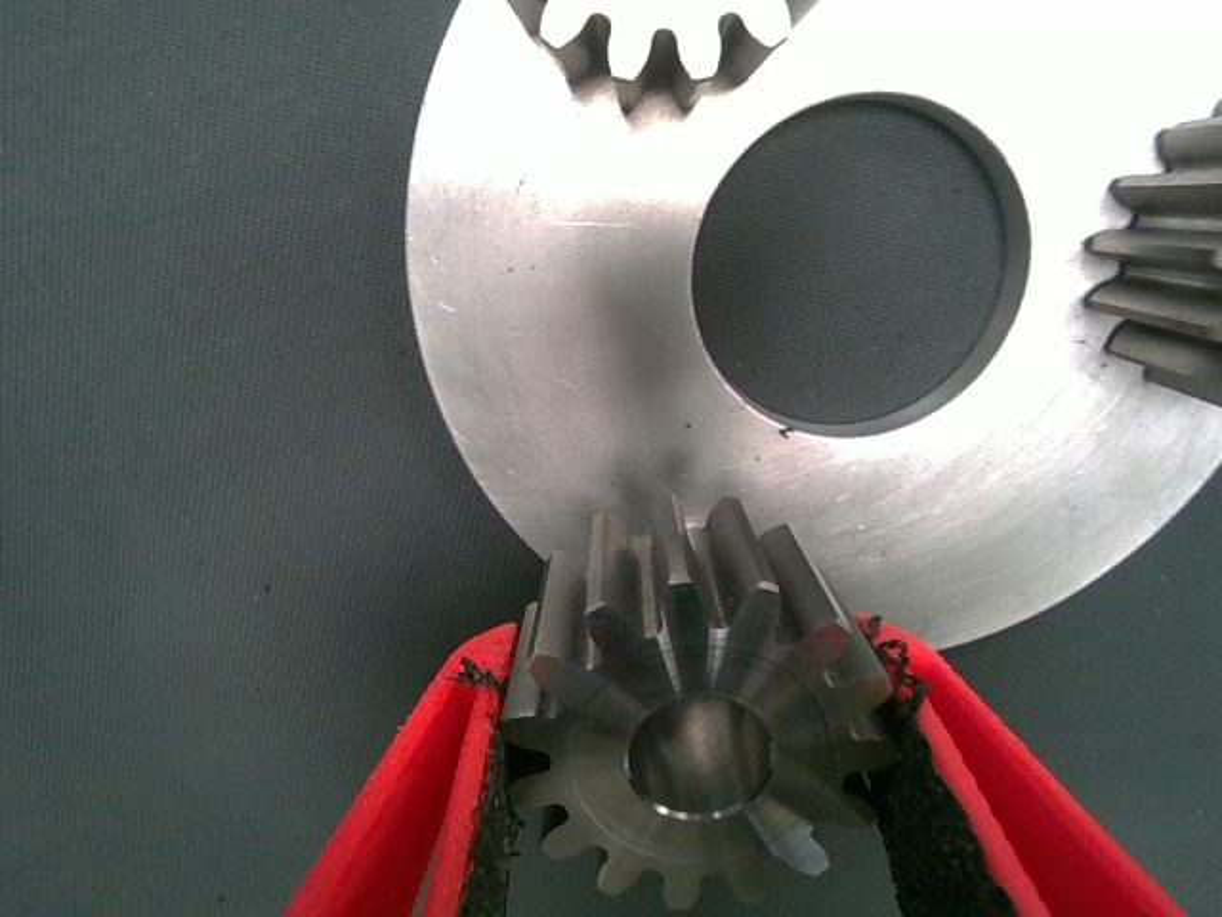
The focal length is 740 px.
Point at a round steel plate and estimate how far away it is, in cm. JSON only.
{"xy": [556, 308], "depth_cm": 11.2}
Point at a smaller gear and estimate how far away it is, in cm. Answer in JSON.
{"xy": [697, 734], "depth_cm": 8.0}
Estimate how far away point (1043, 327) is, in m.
0.112
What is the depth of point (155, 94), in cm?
11.1
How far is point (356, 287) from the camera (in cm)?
11.9
